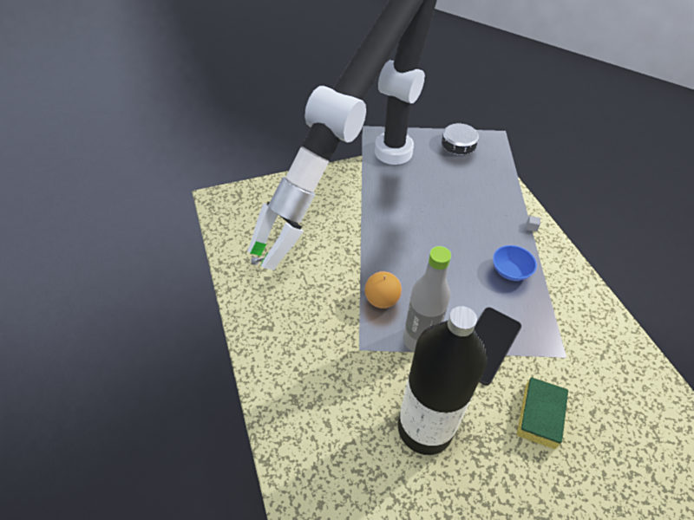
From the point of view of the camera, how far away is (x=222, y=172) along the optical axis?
2494 millimetres

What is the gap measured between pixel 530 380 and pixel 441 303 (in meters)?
0.20

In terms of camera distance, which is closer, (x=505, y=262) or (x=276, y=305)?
(x=276, y=305)

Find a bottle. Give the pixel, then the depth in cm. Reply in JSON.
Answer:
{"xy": [441, 382], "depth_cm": 62.2}

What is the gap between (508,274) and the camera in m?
1.02

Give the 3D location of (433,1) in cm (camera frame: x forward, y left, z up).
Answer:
(101.0, -16.6, 49.7)

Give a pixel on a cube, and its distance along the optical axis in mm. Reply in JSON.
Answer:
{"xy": [533, 224], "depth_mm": 1085}

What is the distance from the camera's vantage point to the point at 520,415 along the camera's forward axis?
84.0cm

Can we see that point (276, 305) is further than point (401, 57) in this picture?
No

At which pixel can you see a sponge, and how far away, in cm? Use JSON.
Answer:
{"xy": [543, 412], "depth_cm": 81.4}

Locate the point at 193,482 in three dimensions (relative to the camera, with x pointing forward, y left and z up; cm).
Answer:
(159.5, 46.4, -67.4)

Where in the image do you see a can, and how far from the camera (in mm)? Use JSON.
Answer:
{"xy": [460, 139], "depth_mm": 1239}

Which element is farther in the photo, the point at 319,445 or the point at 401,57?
the point at 401,57

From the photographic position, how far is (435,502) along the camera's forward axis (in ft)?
2.48

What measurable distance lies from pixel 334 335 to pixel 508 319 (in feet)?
1.03

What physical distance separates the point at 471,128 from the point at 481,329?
0.55 m

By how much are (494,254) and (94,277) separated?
1666 millimetres

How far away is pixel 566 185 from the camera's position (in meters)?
2.48

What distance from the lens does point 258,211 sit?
44.23 inches

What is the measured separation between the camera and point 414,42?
104.3 centimetres

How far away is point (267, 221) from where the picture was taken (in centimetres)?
91.5
